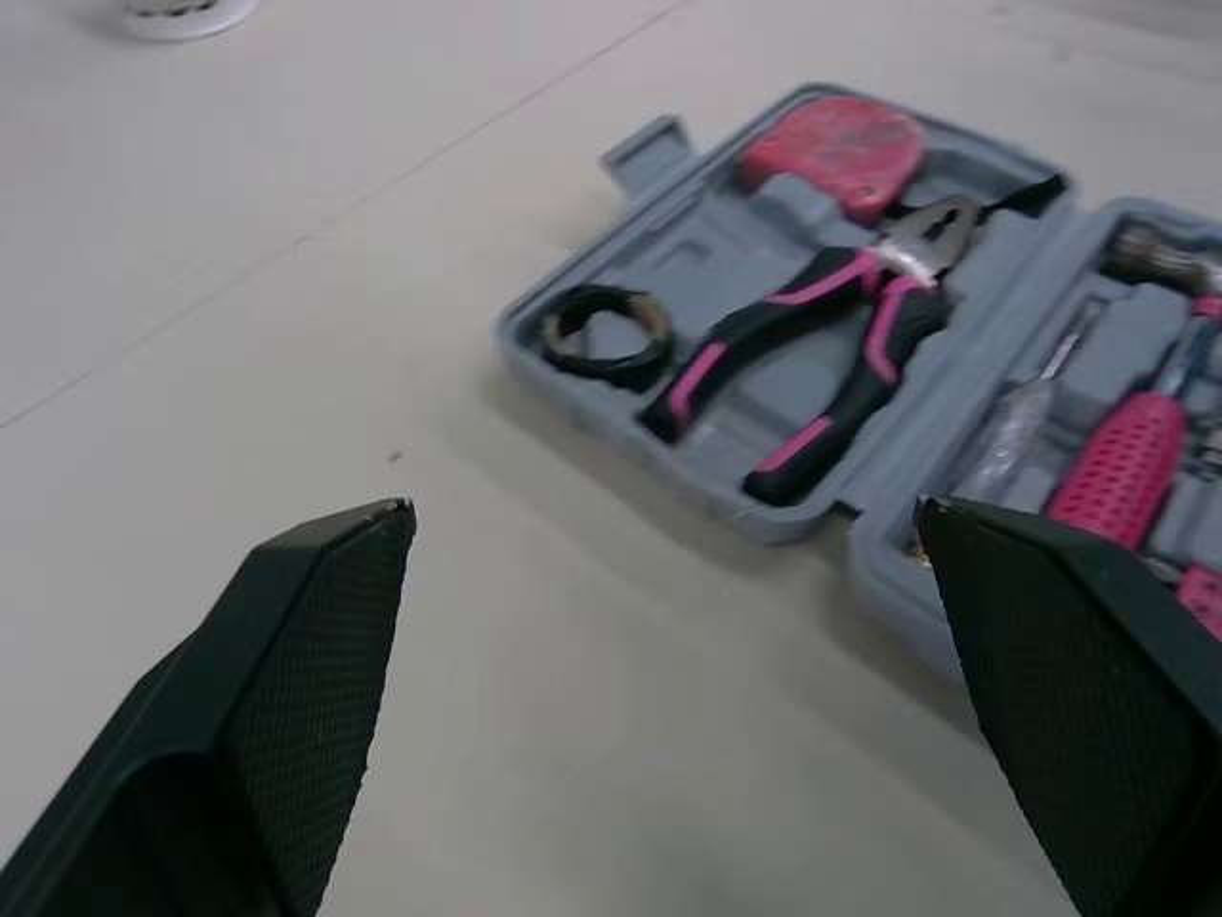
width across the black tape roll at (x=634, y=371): 0.042 meters
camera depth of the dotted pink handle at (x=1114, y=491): 0.192 meters
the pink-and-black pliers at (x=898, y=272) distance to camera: 0.249 meters
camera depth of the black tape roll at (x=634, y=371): 0.229 meters
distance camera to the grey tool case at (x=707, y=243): 0.272 meters
